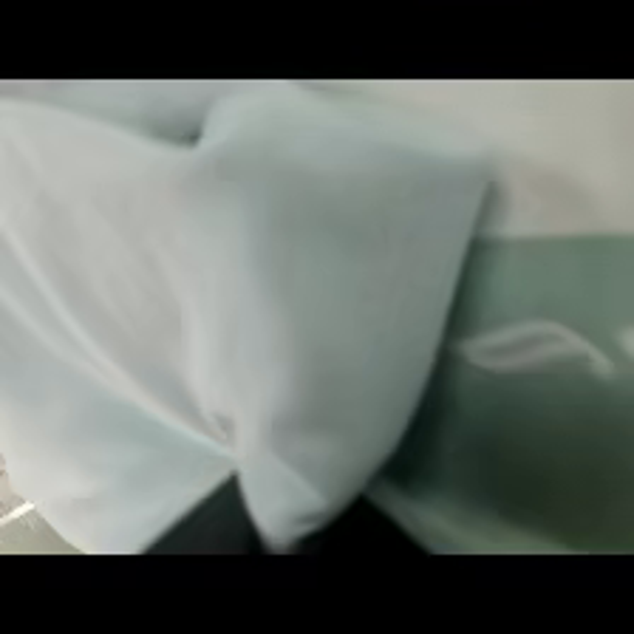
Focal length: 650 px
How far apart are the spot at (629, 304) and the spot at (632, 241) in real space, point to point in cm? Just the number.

1

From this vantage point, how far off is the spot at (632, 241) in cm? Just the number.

10

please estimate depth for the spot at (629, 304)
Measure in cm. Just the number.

11

